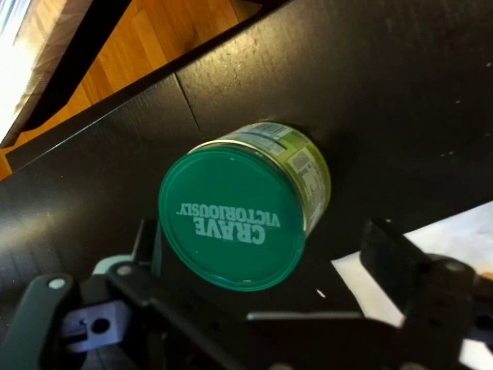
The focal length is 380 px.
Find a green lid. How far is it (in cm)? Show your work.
Position in the image: (229, 206)
Edge pixels: (218, 145), (244, 290)
Size in pixels = √((244 − 218)² + (290 − 145)²) = 147 px
Real size ≈ 8.7 cm
Depth = focal length × real size / size in pixels = 380 × 8.7 / 147 = 22.5 cm
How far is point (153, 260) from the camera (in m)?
0.129
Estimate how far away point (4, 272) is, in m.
0.545
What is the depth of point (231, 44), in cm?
25.4
